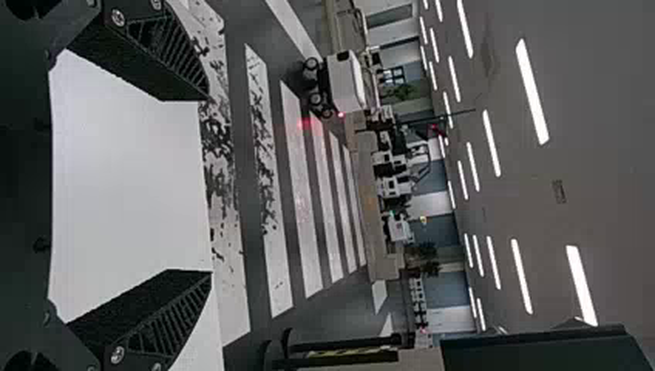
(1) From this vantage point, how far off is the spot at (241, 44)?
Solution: 2.808 m
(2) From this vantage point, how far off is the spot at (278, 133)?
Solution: 3.254 m
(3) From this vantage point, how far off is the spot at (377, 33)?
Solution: 14.315 m
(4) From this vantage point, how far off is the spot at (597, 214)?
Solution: 2.988 m
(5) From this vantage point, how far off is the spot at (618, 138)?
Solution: 2.506 m
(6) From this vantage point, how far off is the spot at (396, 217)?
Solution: 9.348 m
